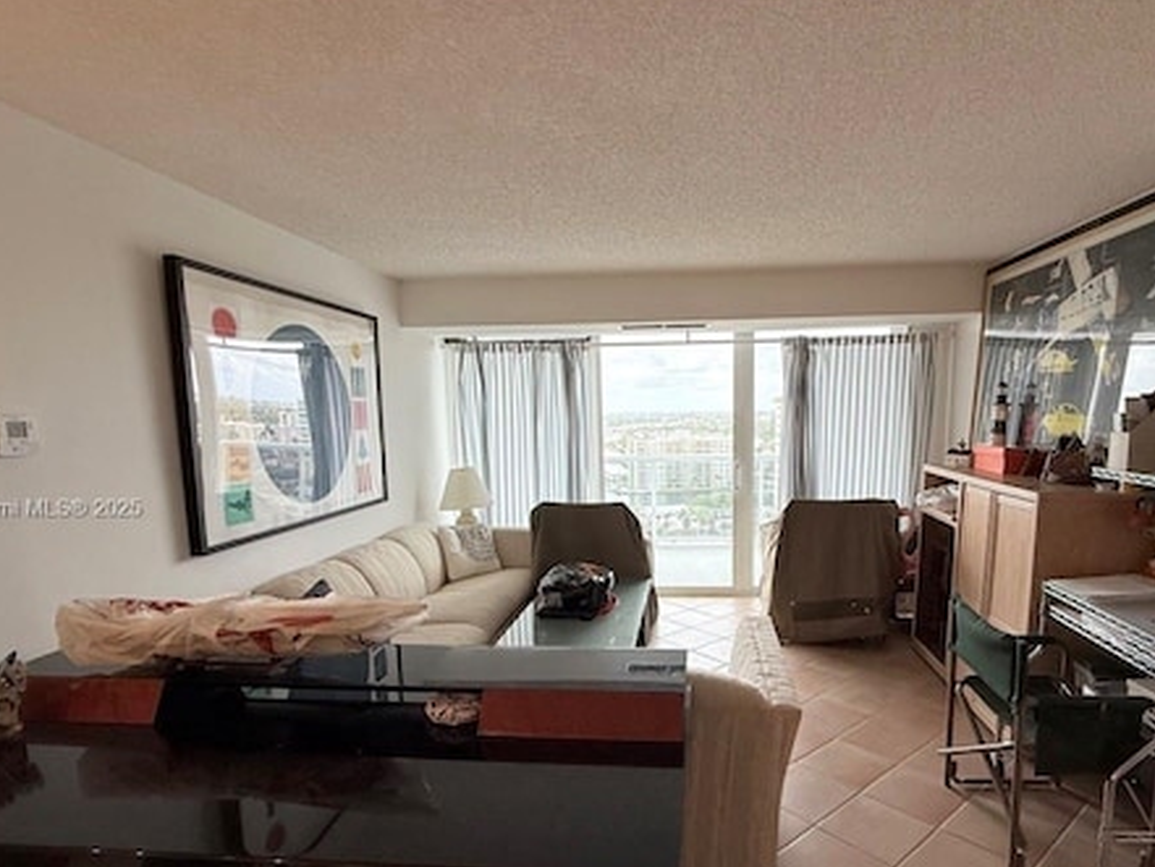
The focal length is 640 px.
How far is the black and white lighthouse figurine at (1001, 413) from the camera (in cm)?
339.5
